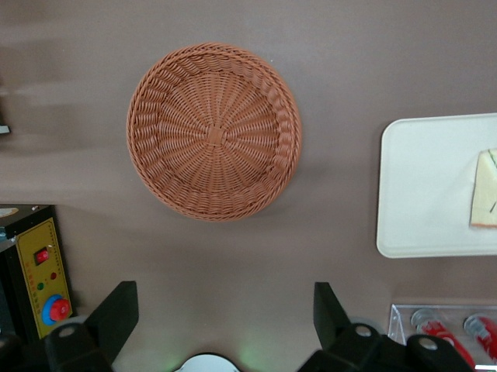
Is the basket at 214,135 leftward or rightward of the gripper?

left

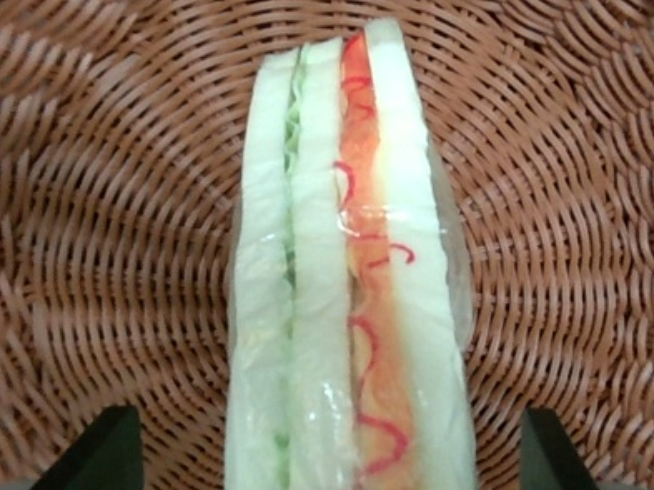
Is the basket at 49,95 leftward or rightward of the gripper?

left

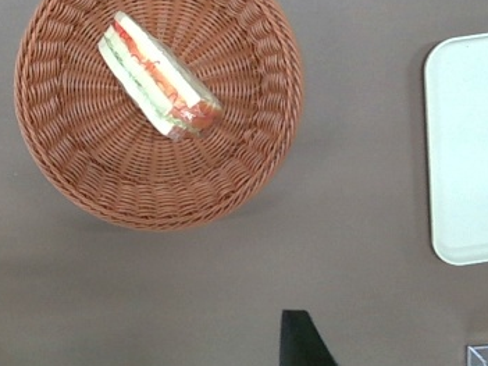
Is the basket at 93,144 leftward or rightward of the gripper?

left

